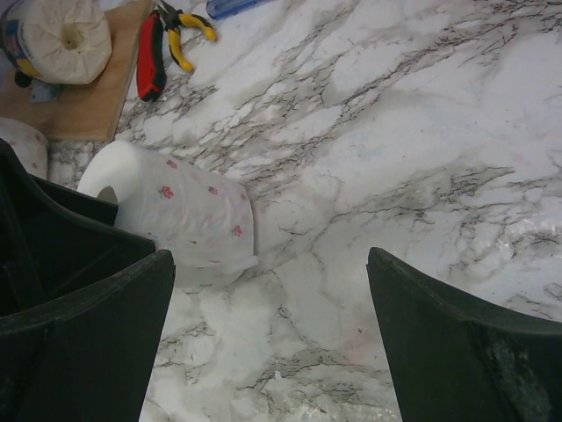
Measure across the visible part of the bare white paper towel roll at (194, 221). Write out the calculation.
Actual size ≈ 14.7 cm
Opposite edges: (112, 143), (243, 268)
Size in the image = √((243 - 112)² + (268 - 143)²) = 181 px
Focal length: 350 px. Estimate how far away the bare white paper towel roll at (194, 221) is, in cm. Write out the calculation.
Distance = focal length × actual size / size in the image = 350 × 14.7 / 181 = 28.4 cm
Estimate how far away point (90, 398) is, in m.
0.085
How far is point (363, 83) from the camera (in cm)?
30.8
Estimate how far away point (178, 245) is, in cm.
25.3
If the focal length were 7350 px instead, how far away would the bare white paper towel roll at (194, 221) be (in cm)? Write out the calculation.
Distance = focal length × actual size / size in the image = 7350 × 14.7 / 181 = 596.9 cm
